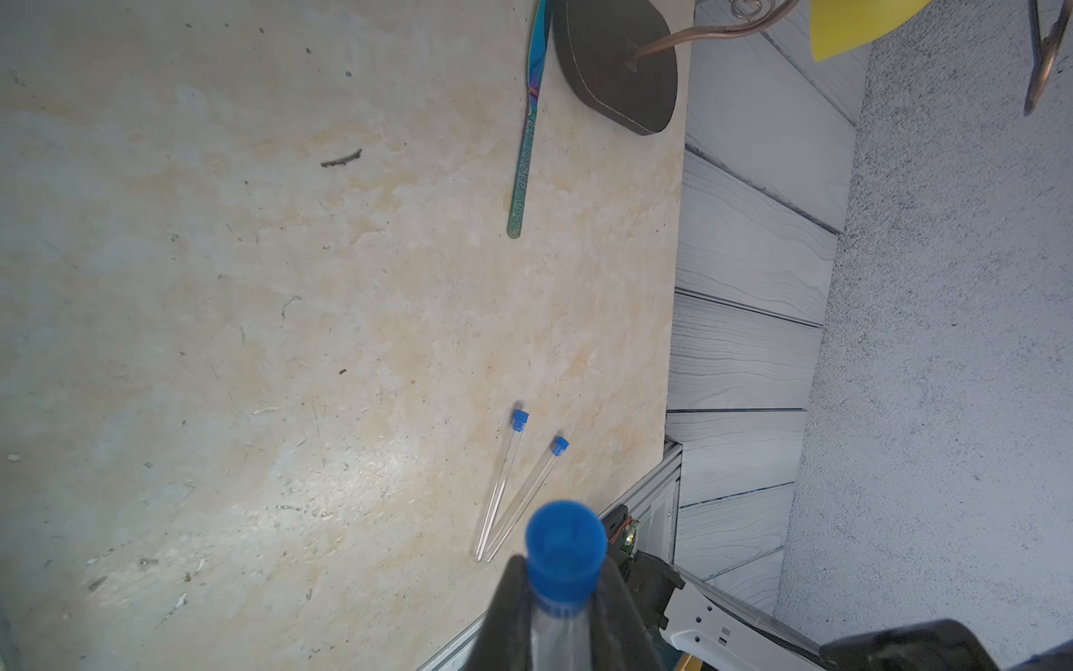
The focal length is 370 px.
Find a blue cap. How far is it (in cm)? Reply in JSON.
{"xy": [568, 583], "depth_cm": 7.1}
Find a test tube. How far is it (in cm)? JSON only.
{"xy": [549, 457], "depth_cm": 47.7}
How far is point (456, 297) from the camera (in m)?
0.338
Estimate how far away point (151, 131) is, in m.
0.191
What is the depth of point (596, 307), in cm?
49.2
